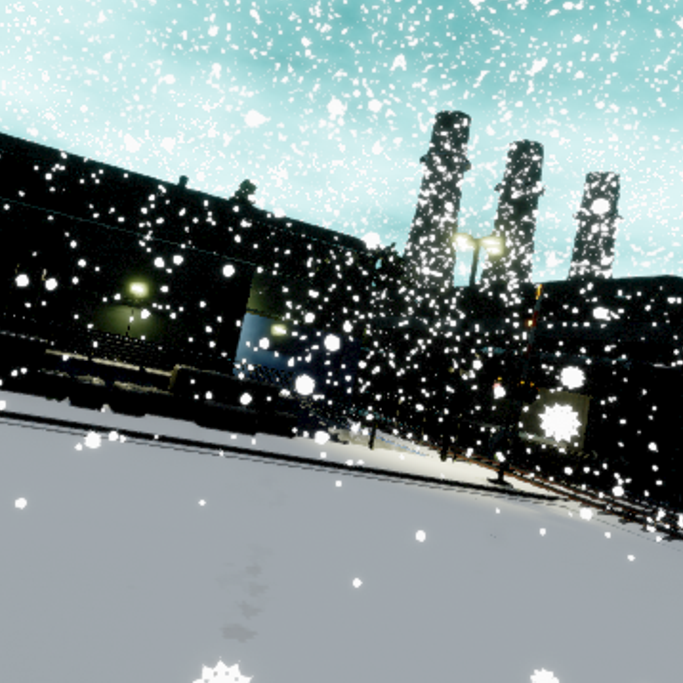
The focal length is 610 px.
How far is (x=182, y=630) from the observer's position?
7.03 metres

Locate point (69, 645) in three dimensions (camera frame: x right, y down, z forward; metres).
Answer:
(-2.68, 2.92, 6.09)

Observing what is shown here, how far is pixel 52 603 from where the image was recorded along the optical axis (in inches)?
267

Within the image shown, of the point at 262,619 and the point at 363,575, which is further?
the point at 363,575

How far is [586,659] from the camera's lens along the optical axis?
9426 mm

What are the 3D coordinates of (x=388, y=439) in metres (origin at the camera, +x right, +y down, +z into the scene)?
(2.15, 4.80, 32.53)

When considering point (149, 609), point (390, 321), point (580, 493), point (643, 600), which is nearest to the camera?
point (149, 609)

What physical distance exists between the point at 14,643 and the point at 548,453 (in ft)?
94.9

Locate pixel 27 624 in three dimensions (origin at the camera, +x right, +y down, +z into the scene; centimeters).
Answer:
(-320, 283, 624)

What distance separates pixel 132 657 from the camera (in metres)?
6.21

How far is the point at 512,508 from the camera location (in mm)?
21076

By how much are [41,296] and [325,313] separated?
58.1 feet

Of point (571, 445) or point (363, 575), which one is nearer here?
point (363, 575)

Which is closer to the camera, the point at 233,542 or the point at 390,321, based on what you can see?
the point at 233,542

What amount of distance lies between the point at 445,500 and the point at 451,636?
35.2ft

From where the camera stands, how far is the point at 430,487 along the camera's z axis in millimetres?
21431

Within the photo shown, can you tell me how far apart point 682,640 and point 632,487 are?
23228mm

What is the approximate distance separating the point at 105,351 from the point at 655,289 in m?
27.4

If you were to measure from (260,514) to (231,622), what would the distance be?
5223 millimetres

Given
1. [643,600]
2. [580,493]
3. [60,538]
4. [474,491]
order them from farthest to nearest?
[580,493], [474,491], [643,600], [60,538]

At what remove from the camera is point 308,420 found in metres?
25.0

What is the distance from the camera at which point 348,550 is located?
38.5 ft

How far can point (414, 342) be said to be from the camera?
5193 centimetres
